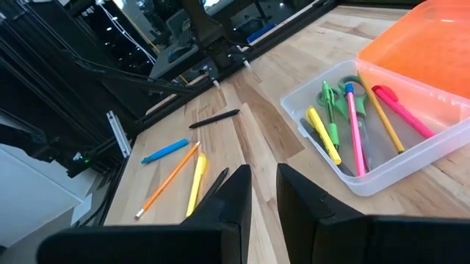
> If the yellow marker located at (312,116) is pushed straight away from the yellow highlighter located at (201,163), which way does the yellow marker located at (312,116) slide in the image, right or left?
Right
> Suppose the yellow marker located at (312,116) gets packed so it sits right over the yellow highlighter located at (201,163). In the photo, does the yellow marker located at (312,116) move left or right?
Left
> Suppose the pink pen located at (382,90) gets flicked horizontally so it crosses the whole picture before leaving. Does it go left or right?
Left
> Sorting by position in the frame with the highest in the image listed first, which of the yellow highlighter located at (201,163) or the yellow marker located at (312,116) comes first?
The yellow marker
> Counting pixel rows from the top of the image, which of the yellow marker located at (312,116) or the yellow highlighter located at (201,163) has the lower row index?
The yellow marker
